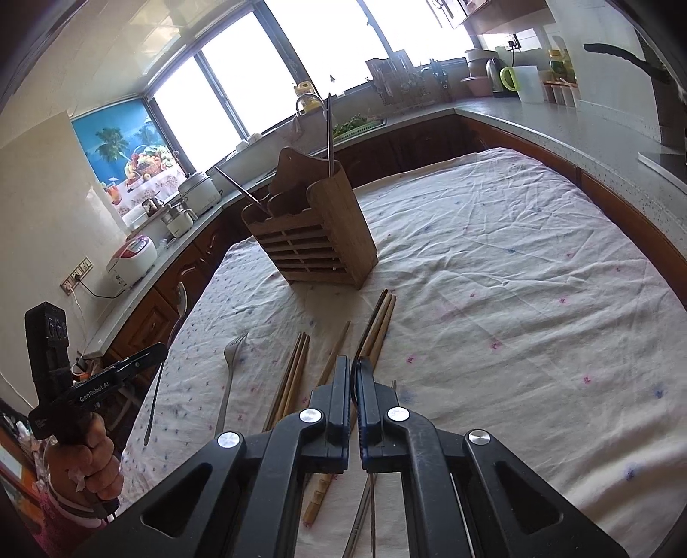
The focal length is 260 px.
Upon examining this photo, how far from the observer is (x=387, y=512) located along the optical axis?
132 millimetres

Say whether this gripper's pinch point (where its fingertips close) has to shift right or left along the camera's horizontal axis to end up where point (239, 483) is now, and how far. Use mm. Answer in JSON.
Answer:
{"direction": "left", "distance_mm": 32}

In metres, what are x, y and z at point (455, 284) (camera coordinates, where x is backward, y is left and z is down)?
(-0.262, -0.111, -0.011)

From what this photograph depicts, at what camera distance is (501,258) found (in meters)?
0.26

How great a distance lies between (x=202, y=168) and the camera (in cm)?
199.1

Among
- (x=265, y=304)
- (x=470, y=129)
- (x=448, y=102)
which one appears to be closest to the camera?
(x=265, y=304)

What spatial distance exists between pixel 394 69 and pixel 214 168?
1681mm

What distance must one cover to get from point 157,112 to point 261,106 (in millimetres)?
1113

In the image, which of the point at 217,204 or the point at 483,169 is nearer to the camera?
the point at 483,169

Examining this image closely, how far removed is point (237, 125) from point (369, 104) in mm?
1117

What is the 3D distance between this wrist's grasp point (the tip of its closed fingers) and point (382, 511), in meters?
0.11

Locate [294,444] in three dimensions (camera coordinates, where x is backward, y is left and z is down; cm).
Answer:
(-6.5, 1.5, 4.3)

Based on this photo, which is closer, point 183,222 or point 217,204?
point 183,222

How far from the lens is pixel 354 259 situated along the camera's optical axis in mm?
314

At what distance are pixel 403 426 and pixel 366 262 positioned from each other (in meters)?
0.28

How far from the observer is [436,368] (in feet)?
0.67

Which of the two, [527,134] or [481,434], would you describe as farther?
[527,134]

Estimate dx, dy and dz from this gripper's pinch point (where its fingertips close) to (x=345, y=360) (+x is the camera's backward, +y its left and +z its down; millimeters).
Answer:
(14, 2, -7)

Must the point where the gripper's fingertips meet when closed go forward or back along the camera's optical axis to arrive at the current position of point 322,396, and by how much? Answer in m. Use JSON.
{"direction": "back", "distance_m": 0.034}

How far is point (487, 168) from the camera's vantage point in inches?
16.58

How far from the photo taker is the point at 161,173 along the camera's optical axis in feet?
5.43

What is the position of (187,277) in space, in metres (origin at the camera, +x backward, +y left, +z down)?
(-1.147, 0.808, -0.083)

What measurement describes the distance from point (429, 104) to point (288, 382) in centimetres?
164.1

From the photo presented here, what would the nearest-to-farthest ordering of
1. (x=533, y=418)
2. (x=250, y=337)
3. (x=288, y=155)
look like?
1. (x=533, y=418)
2. (x=288, y=155)
3. (x=250, y=337)

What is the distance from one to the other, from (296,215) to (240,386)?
0.690 ft

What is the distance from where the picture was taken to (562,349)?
0.16m

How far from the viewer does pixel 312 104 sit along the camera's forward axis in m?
1.42
